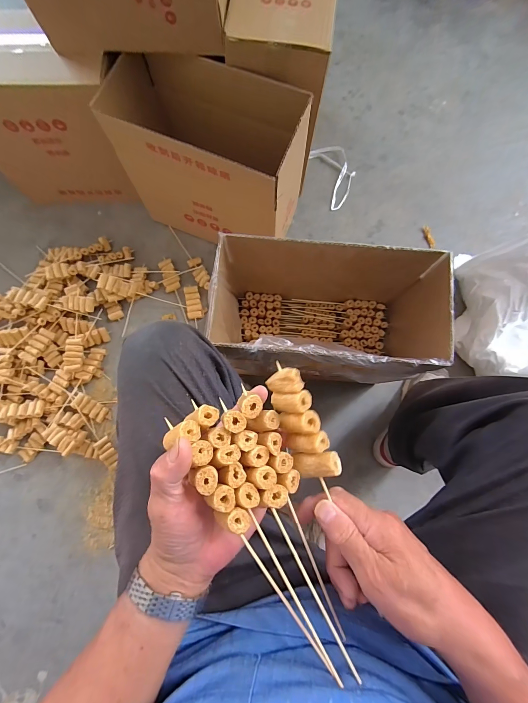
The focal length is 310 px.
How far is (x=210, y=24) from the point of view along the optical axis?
21.06 inches

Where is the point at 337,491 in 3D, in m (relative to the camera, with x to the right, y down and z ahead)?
(0.064, 0.122, 0.270)

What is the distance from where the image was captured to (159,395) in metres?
0.342

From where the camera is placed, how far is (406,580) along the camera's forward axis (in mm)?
220

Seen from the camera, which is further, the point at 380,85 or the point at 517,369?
the point at 380,85

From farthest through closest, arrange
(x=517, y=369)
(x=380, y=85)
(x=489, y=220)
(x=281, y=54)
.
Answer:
(x=380, y=85) → (x=489, y=220) → (x=517, y=369) → (x=281, y=54)

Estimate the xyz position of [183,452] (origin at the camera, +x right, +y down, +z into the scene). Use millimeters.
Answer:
(-56, 70, 214)

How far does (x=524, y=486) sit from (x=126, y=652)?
37.2cm

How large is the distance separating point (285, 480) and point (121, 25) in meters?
0.795

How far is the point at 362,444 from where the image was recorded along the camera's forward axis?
0.759 meters

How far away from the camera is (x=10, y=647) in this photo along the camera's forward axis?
67.1 centimetres

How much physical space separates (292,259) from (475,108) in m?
0.891

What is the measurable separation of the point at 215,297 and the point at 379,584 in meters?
0.411

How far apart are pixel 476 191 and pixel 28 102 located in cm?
111.2

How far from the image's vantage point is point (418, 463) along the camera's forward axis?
0.615 m

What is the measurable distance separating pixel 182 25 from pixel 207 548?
0.789 m

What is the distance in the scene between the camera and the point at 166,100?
0.722 metres

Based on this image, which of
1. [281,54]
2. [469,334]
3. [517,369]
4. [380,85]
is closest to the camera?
[281,54]

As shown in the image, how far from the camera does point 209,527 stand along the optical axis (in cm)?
25.5

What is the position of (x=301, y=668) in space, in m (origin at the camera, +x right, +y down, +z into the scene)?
(0.029, 0.245, 0.239)

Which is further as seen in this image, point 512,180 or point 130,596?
point 512,180

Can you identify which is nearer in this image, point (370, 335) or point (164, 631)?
point (164, 631)

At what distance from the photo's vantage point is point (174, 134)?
78.0 cm
